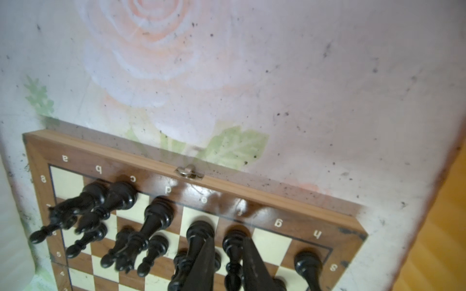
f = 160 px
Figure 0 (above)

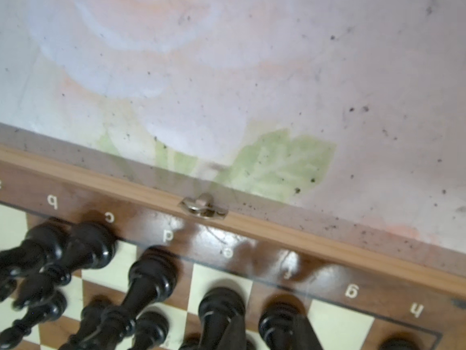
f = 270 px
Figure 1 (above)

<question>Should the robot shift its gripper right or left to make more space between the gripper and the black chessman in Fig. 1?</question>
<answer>right</answer>
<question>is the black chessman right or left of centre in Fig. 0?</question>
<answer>left</answer>
